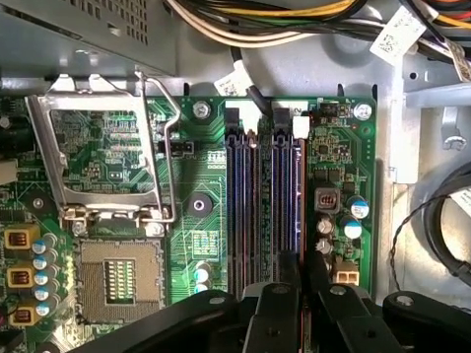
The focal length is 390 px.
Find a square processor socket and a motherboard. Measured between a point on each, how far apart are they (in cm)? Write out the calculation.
Square processor socket: at (120, 272), depth ≈ 18.1 cm
Motherboard: at (61, 265), depth ≈ 18.1 cm
Offset across the image ≈ 2.8 cm
Depth offset = 18.1 − 18.1 = 0.0 cm
Total distance = √(offset across the image² + depth offset²) = √(2.8² + 0.0²) = 2.8 cm
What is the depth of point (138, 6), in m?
0.13
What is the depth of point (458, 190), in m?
0.18
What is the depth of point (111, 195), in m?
0.17
